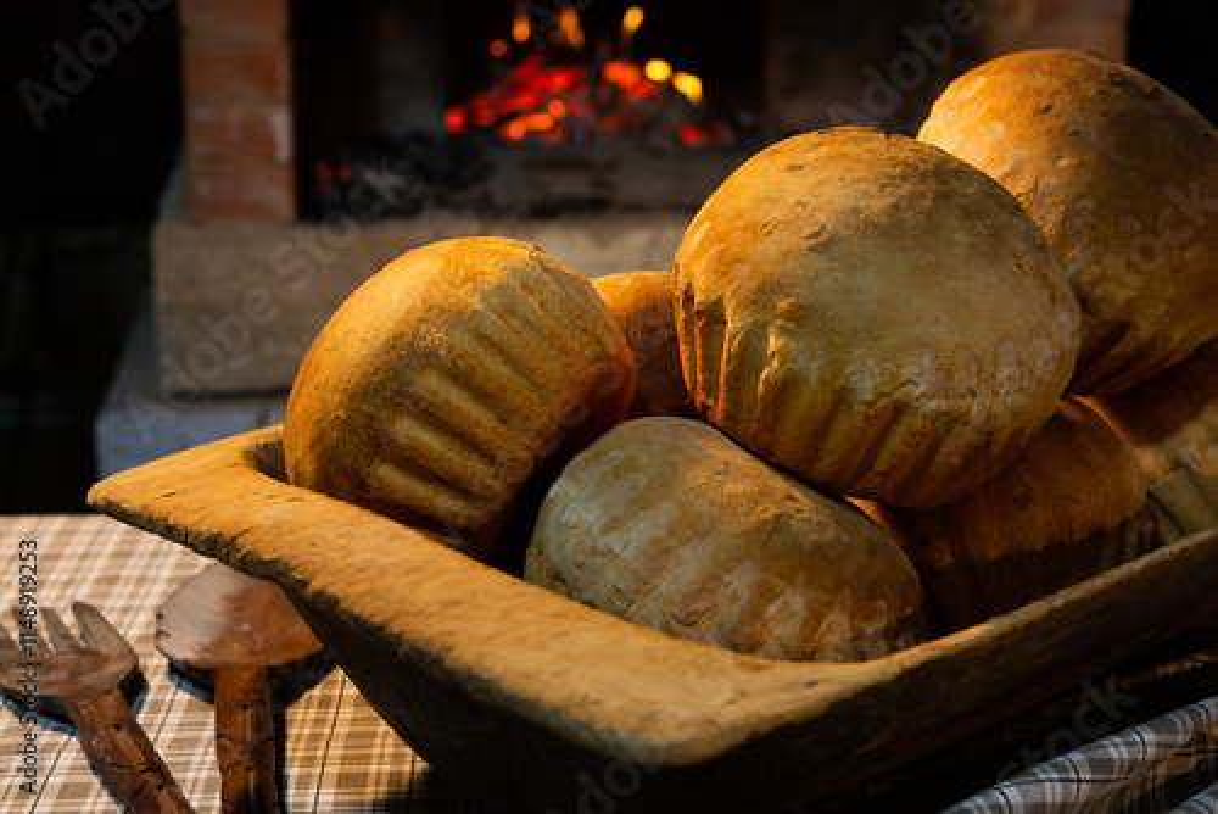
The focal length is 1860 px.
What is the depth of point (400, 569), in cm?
80.7
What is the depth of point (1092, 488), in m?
0.931
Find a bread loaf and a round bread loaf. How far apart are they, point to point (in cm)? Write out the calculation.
Bread loaf: pixel (719, 549), depth ≈ 82.5 cm
Round bread loaf: pixel (870, 318), depth ≈ 86.0 cm
Offset in the image plane ≈ 12.7 cm
Depth offset = 86.0 - 82.5 = 3.5 cm
Straight-line distance = sqrt(offset in the image plane^2 + depth offset^2) = sqrt(12.7^2 + 3.5^2) = 13.2 cm
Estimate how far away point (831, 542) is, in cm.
84.3
